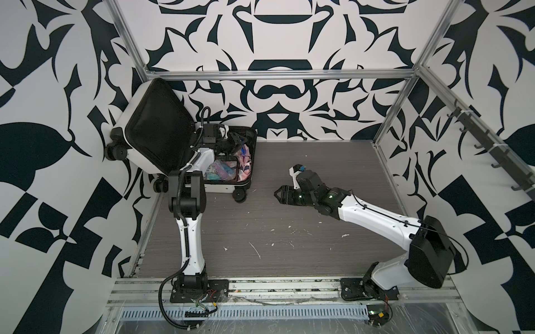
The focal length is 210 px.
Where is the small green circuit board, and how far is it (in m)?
(378, 314), 0.714 m
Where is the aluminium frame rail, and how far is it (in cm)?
(403, 73), 97.1 cm
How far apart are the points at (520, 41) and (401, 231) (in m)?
0.622
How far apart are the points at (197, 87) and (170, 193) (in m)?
0.627
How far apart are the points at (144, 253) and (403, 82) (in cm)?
137.8
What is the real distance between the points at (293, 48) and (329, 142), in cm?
57.7
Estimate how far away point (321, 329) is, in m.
0.685
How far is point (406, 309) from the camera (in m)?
0.715
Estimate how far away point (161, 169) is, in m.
0.875
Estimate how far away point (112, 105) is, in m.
0.784
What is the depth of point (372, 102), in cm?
110.6
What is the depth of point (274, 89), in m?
1.035
